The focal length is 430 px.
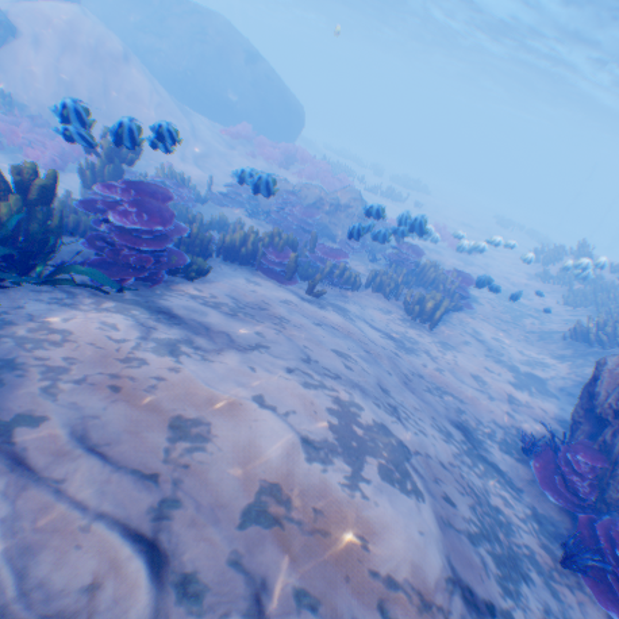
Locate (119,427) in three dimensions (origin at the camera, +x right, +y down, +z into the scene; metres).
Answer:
(-1.38, 0.88, 3.27)

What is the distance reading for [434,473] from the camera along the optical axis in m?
4.65

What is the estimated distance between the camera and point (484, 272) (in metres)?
19.3

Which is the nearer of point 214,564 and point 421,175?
point 214,564

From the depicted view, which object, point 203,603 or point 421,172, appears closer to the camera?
point 203,603

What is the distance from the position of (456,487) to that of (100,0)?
33.4 metres

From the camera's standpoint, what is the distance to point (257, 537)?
9.06 feet

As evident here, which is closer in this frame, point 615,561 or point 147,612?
point 147,612

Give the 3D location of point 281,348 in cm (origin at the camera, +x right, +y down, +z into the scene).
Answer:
(-32, 49, 537)

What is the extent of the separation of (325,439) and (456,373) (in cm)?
625

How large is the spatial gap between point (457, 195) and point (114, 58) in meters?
42.7

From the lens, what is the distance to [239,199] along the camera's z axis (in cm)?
1554

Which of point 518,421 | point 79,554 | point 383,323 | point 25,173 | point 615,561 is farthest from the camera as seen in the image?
point 383,323

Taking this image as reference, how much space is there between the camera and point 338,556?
2.85 metres

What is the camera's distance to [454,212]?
109 ft

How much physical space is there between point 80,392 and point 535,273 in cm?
2090

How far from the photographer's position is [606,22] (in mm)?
22660

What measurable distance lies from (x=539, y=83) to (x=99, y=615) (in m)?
52.0

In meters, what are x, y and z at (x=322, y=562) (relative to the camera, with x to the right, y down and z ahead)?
(0.09, 1.67, 2.76)

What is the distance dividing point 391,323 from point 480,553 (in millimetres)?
6932

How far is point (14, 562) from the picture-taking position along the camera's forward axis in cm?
229

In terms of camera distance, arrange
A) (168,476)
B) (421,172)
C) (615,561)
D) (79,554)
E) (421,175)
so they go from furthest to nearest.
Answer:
1. (421,172)
2. (421,175)
3. (615,561)
4. (168,476)
5. (79,554)

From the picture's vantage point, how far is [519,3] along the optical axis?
2511 centimetres
